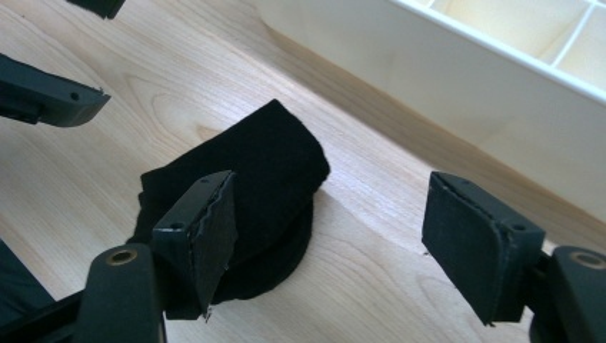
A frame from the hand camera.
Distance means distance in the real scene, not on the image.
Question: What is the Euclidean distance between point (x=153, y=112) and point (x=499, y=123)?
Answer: About 197 millimeters.

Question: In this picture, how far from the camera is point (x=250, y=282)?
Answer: About 157 millimeters.

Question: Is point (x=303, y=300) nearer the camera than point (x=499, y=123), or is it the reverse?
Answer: Point (x=499, y=123).

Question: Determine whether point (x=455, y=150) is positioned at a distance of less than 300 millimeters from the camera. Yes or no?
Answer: Yes.

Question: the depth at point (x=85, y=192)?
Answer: About 193 millimeters.

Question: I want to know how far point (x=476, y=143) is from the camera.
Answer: About 163 millimeters.

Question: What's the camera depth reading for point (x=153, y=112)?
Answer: About 204 millimeters.

